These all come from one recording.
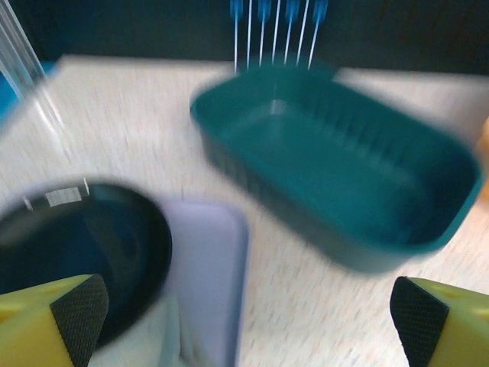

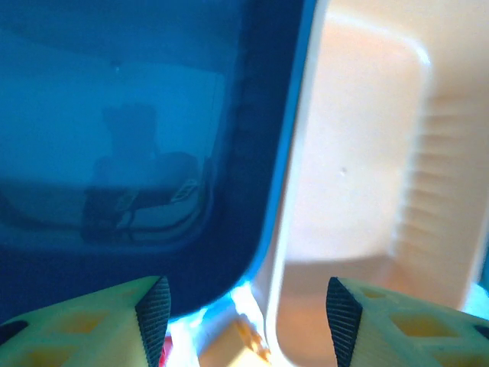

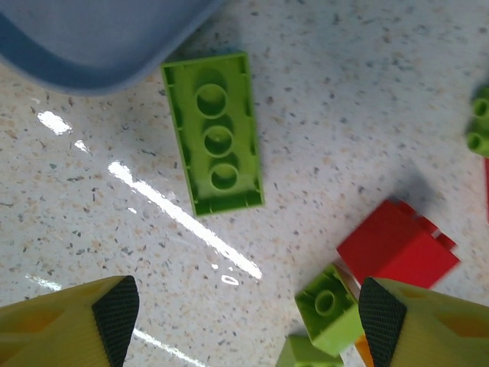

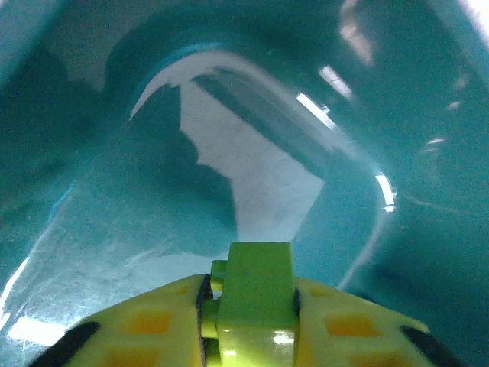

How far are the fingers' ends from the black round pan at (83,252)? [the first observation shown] Around 19.5 centimeters, I'd say.
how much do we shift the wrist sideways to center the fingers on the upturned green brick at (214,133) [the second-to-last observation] Maybe 1.4 centimeters to the left.
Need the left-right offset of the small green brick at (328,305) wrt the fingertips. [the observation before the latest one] 4.3 centimeters to the right, roughly.
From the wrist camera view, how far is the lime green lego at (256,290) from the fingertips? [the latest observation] 1.6 centimeters.
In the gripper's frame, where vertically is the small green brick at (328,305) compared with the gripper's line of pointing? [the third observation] Shift 5.8 centimeters down to line up.
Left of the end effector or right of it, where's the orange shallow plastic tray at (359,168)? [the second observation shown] Should be right.
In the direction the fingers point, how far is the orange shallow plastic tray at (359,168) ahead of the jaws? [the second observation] 15.0 centimeters.
